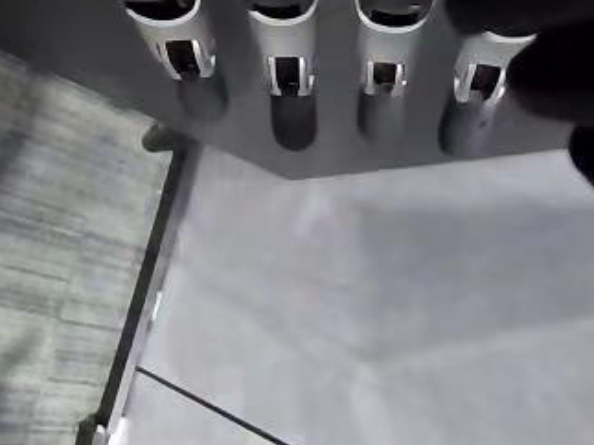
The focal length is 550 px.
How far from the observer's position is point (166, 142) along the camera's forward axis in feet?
2.321

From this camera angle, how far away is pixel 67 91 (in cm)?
65.9

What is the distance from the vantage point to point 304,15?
0.405 ft

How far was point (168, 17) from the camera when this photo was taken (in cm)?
12.3

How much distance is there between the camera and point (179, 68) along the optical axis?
14.4 centimetres

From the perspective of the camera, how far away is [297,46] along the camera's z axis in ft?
0.435

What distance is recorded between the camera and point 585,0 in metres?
0.050
